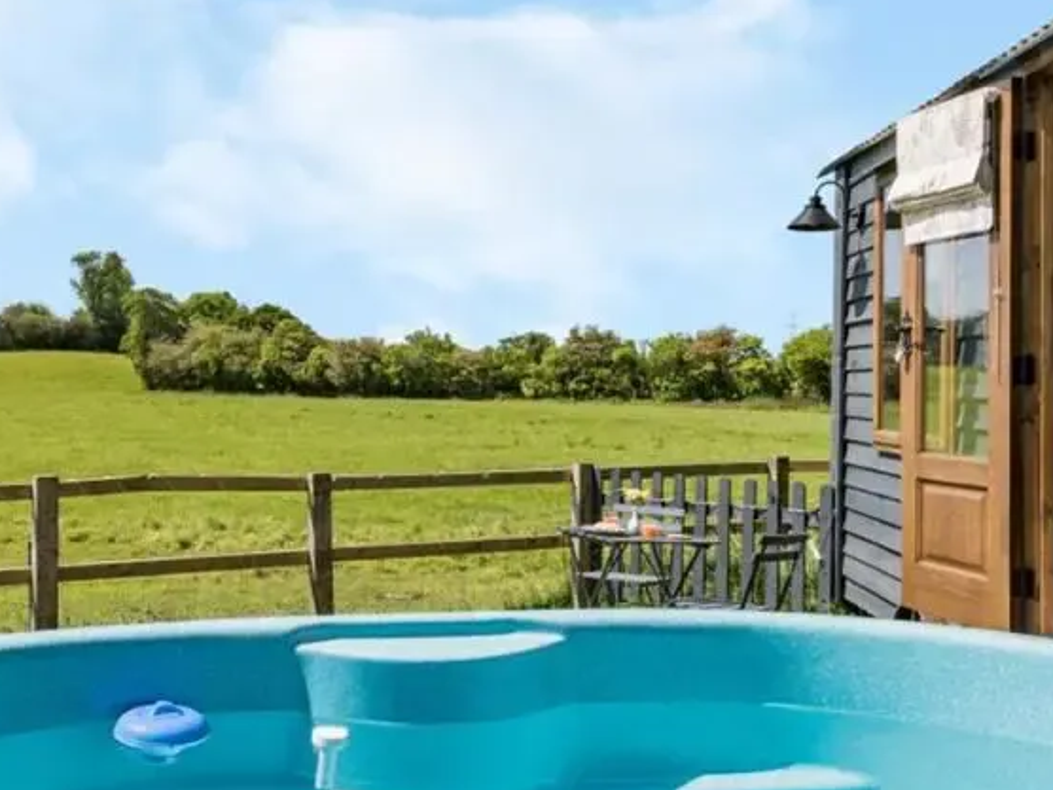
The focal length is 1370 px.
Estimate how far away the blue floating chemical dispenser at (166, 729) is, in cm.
336.3
